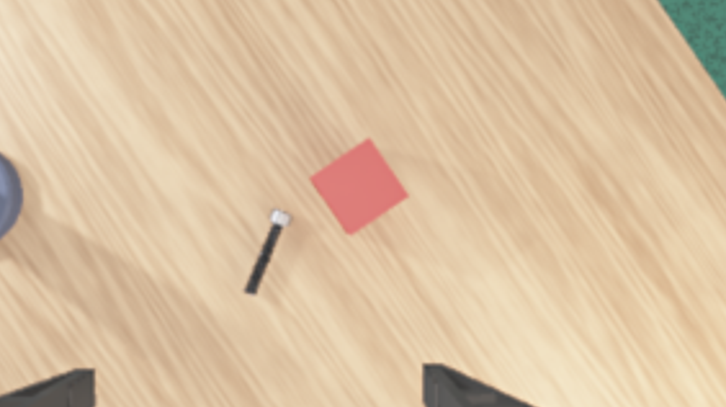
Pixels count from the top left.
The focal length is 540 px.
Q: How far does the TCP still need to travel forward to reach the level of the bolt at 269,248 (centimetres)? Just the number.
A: 30.3
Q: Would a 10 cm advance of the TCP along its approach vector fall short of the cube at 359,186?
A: Yes.
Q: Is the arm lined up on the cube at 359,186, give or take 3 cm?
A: No.
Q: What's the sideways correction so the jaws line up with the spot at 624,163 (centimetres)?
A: right by 27.8
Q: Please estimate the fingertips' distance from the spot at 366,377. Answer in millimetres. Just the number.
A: 340
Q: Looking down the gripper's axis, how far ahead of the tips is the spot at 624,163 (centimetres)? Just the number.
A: 32.7
